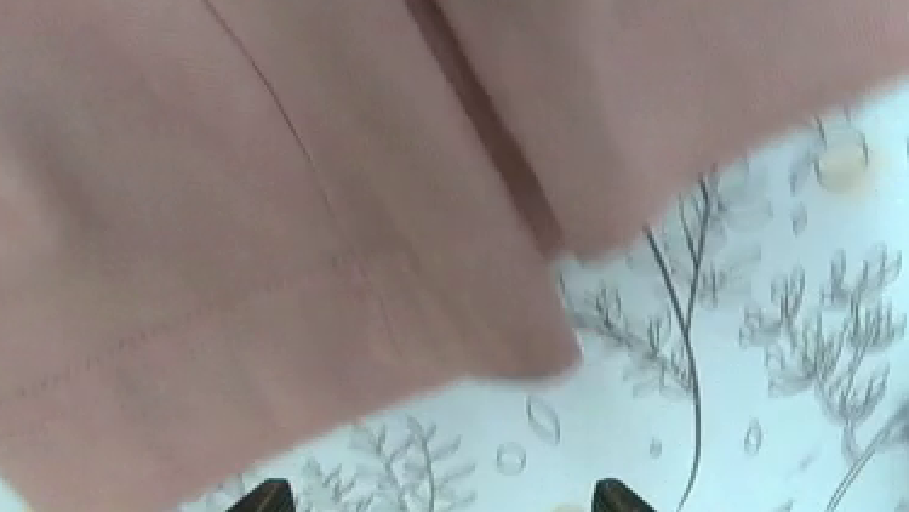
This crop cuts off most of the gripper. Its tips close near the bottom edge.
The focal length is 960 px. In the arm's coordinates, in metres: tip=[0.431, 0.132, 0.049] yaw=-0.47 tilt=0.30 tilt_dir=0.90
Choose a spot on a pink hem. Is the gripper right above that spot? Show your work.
Pink hem: at (221, 406)
Going straight down, the gripper lands at: (432, 387)
Gap right in the picture ≈ -0.039 m
Gap up in the picture ≈ -0.004 m
Picture right, in the arm's axes = (cos(yaw), sin(yaw)) = (cos(-0.47), sin(-0.47)) = (0.892, -0.453)
Picture up, in the arm's axes = (-sin(yaw), cos(yaw)) = (0.453, 0.892)
Move = gap right · picture right + gap up · picture up = -0.039 · (0.892, -0.453) + (-0.004) · (0.453, 0.892) = (-0.037, 0.014) m
Goal = tip + move = (0.431, 0.132) + (-0.037, 0.014) = (0.394, 0.146) m
Distance to move = √((-0.037)² + 0.014²) = 0.040 m
Lined up (within 0.02 m)? 0.040 ≥ 0.02, so no
